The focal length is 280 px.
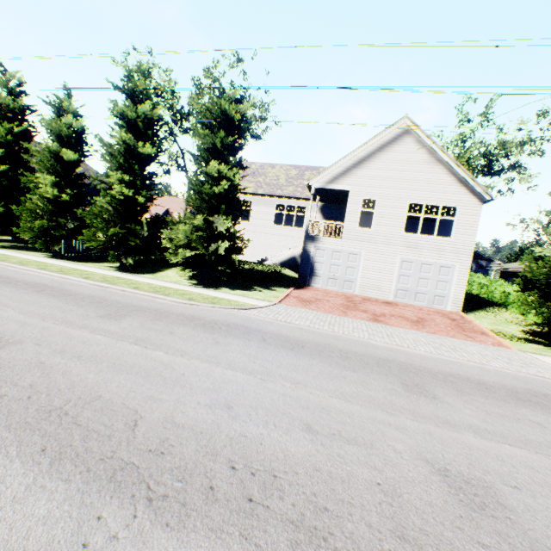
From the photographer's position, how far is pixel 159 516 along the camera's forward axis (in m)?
2.46

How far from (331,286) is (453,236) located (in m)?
7.86

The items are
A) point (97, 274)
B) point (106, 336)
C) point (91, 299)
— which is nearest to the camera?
point (106, 336)

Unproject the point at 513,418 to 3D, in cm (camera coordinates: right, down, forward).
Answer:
(454, 274, 526)

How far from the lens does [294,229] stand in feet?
79.3

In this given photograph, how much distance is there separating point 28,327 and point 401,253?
1779 cm

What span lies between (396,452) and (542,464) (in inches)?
88.9

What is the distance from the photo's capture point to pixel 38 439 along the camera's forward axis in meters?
3.12

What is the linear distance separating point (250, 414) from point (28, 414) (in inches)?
112

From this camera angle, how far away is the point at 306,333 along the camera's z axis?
29.4ft

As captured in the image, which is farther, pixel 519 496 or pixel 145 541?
pixel 519 496

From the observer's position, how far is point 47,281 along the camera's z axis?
11.0 metres

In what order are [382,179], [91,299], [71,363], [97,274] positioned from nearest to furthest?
[71,363] → [91,299] → [97,274] → [382,179]

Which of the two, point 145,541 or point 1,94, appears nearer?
point 145,541

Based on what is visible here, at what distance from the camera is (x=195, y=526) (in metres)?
2.43

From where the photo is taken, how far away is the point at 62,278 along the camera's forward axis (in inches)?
476

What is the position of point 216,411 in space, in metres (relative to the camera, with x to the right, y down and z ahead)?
(-0.88, 2.03, 4.11)

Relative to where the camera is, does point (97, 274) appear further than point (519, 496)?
Yes

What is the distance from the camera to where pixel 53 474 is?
2.72 m

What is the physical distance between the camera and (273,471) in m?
3.16

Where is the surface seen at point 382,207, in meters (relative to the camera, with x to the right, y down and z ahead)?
(6.85, -4.37, 17.61)

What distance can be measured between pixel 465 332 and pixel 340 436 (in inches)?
463

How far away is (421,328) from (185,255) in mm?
12109
